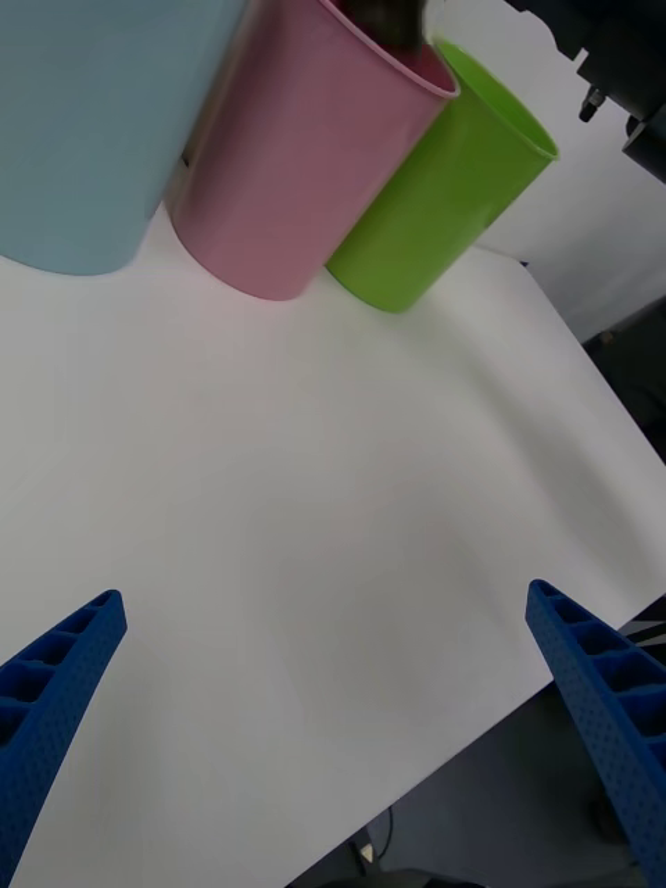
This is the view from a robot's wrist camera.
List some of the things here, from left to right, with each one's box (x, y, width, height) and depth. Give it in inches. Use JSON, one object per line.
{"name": "light blue plastic bin", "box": [0, 0, 246, 275], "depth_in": 11.8}
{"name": "pink plastic bin", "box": [173, 0, 285, 300], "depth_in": 15.0}
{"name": "green plastic bin", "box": [327, 42, 232, 270], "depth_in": 18.8}
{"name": "dark object", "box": [340, 0, 86, 51], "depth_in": 15.8}

